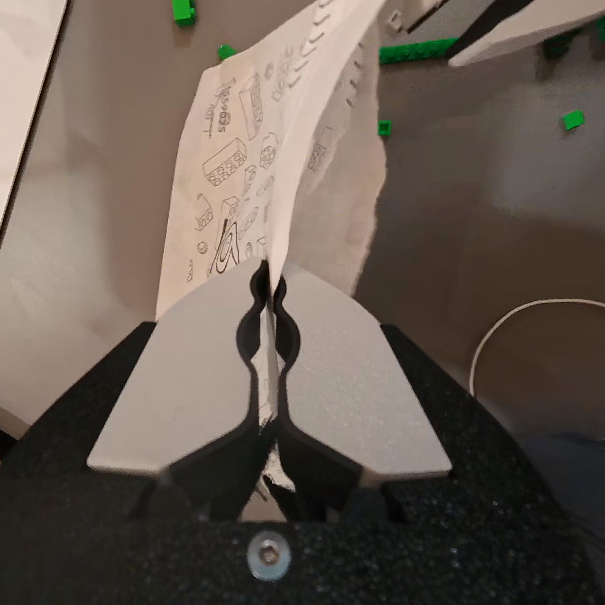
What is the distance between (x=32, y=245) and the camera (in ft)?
0.79

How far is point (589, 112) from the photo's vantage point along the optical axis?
0.23m

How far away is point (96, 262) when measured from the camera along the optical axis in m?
0.24

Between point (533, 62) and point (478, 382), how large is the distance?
0.19 m

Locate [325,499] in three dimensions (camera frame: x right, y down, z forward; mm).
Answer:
(3, 38, 75)

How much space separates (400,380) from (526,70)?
231mm

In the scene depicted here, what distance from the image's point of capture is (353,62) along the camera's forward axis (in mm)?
122

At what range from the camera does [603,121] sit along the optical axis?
0.23 meters

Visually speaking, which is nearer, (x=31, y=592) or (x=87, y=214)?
(x=31, y=592)

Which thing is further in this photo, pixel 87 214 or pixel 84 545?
pixel 87 214

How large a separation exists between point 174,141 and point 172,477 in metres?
0.22

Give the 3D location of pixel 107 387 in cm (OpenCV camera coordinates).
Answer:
(-4.0, 1.7, 7.5)

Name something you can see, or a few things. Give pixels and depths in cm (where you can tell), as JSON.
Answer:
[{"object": "white cable", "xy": [550, 301]}, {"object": "white paper bag", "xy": [253, 150], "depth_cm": 16.6}]

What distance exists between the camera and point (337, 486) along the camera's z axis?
70 millimetres

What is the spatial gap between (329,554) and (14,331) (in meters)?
0.29

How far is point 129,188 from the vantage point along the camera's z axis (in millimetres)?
234

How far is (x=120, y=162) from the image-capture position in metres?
0.23
